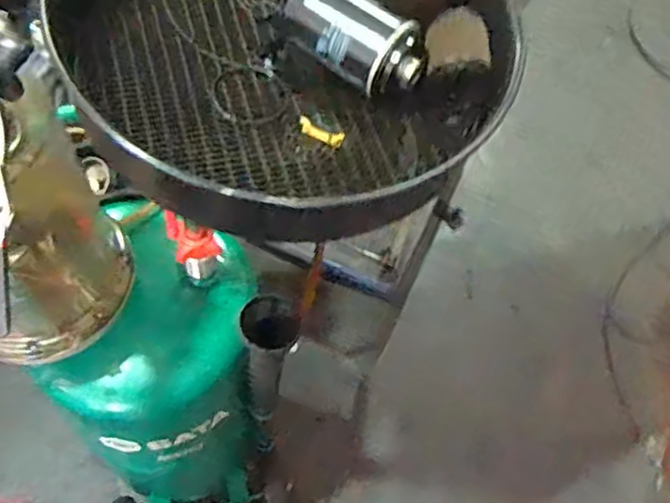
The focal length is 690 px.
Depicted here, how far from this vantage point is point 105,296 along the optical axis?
0.859 metres

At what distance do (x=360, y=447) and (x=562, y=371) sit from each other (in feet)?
1.928

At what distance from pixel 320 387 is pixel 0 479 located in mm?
826

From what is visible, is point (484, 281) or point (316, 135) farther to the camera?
point (484, 281)

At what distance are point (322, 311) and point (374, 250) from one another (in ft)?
0.745

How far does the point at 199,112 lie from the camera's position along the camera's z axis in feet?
2.110

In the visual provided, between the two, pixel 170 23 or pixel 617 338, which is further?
pixel 617 338

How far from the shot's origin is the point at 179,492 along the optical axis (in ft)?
4.759

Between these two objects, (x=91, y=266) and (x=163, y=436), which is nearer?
(x=91, y=266)

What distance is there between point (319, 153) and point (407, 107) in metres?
0.103

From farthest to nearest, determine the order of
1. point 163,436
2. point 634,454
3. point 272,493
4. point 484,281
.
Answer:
point 484,281 > point 634,454 > point 272,493 > point 163,436

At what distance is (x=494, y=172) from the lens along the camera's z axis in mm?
2184

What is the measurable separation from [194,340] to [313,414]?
0.801 m

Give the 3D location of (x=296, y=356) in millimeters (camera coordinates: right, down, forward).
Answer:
(-100, 272, 1766)

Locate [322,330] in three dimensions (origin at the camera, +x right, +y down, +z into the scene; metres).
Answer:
(-0.033, 0.206, 1.784)

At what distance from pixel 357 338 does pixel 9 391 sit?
89.8 cm

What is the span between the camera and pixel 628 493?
1.725m

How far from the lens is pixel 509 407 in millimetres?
1801

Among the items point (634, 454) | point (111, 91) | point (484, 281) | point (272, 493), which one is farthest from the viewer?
point (484, 281)

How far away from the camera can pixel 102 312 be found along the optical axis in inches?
33.78

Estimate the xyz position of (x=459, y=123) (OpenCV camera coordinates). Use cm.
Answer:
(12.0, -12.3, 67.0)

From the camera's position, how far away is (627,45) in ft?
8.605

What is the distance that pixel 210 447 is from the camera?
1460 mm
